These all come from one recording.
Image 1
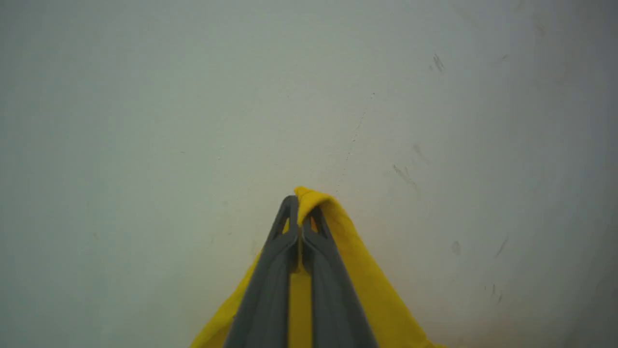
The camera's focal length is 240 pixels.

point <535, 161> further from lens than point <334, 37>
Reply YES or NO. YES
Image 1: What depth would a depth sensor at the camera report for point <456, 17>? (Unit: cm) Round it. 20 cm
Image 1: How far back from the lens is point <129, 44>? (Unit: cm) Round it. 18 cm
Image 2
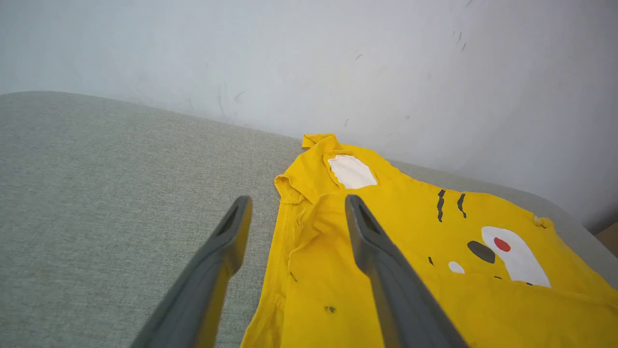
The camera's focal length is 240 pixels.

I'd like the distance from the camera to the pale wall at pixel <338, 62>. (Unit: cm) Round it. 44 cm
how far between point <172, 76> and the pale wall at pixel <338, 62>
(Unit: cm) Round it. 32 cm
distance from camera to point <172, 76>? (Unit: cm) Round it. 45 cm
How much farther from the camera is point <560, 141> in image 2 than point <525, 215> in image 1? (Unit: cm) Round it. 32 cm
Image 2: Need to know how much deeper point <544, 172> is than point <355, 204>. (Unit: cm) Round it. 52 cm
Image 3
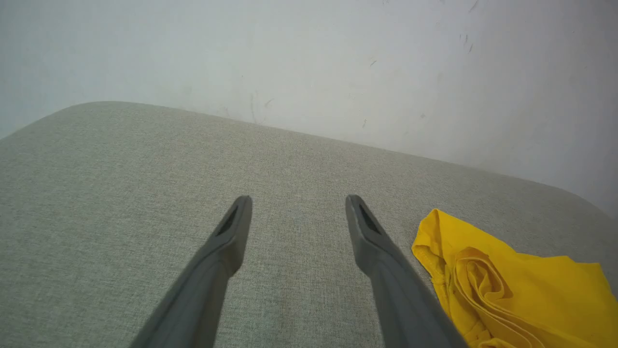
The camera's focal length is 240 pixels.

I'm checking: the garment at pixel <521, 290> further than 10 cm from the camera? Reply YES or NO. YES
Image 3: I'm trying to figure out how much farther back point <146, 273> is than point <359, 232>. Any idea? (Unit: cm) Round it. 9 cm
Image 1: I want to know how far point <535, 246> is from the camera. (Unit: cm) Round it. 24 cm
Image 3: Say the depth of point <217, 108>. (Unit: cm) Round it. 56 cm
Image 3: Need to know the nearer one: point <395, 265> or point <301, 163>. point <395, 265>
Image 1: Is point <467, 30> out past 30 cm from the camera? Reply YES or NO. NO
